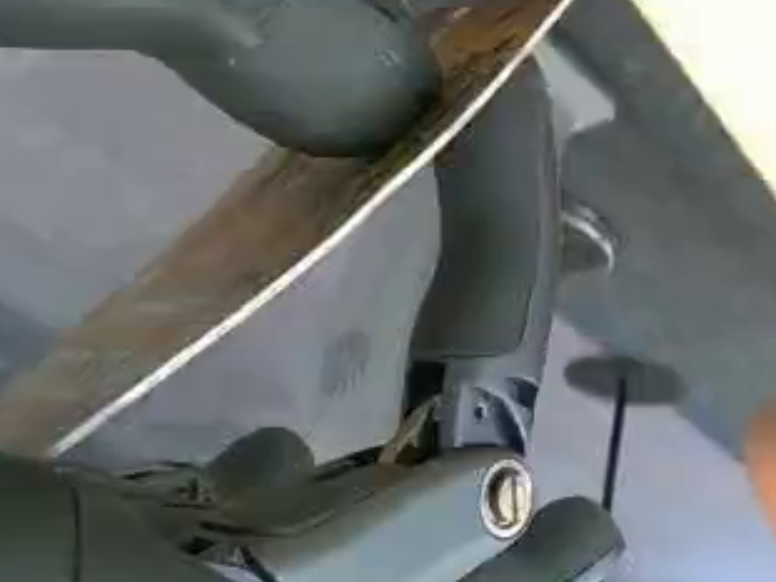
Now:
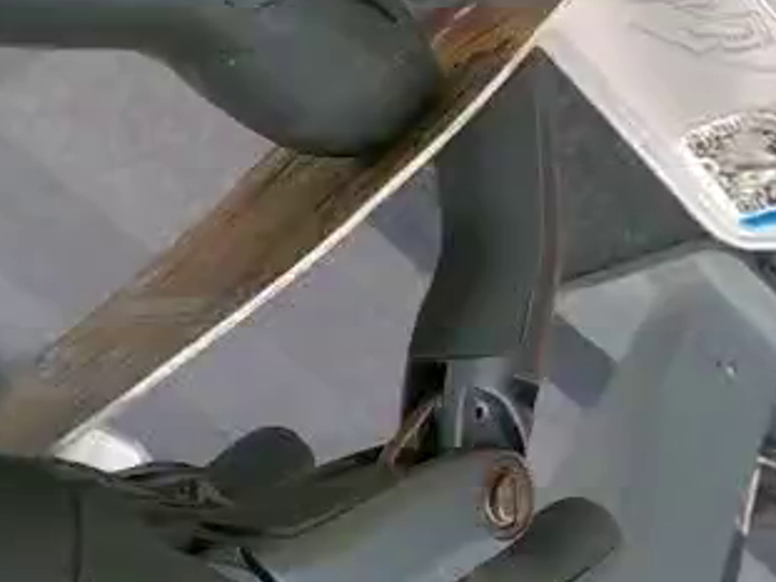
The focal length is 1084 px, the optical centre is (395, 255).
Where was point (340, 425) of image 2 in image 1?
[155, 220]
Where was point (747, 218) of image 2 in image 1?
out of view
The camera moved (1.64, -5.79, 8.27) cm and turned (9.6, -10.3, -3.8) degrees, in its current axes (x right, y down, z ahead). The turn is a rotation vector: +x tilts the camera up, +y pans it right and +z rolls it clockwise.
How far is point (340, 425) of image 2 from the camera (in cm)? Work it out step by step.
In image 1: (155, 220)
Lens distortion: small
With the camera's turn undone = (155, 220) rotated by (-9.6, 10.3, 3.8) degrees = (350, 392)
Disparity in y = 392 − 425 = -33 px
Pixels from centre = 392 − 255 = 137 px
Depth = (focal length × move down − pixels from centre × move ahead) / disparity = (1084 × (-5.79) − 137 × 8.27) / (-33) = (-6276.36 − 1132.99) / (-33) = -7409.35 / (-33) = 224.5 cm
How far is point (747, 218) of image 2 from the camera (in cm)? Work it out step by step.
In image 1: out of view, so can't triangulate
Depth by eye ≈ 20.7 cm
